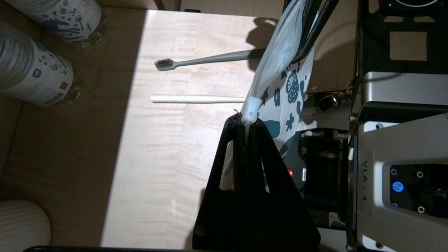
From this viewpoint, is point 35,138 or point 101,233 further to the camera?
point 35,138

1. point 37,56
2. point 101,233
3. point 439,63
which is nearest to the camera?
point 37,56

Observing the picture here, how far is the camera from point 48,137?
0.306 m

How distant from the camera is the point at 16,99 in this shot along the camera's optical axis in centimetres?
30.9

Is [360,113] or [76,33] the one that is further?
[360,113]

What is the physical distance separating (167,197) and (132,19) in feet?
0.824

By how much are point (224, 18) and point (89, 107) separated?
0.220 meters

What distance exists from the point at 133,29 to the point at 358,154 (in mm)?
401

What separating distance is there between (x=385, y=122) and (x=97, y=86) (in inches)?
17.50

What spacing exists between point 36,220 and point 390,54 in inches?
22.39

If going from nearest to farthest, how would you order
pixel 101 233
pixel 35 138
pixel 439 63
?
pixel 101 233 → pixel 35 138 → pixel 439 63

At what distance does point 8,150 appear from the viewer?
30.6 cm

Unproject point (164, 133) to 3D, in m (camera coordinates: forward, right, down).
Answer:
(0.296, -0.077, 0.009)

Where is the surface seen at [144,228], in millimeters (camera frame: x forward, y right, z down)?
(275, -96, 125)

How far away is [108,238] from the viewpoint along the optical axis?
0.906ft

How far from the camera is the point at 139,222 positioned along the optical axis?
10.91 inches

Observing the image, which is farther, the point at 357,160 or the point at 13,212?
the point at 357,160

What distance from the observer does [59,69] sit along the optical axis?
0.884 ft

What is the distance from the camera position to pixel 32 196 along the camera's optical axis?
29.3 centimetres

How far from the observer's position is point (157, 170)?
0.287 m

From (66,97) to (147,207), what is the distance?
174 mm

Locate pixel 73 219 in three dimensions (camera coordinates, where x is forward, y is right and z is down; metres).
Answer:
(0.284, -0.189, 0.118)

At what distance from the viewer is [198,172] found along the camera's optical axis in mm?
284
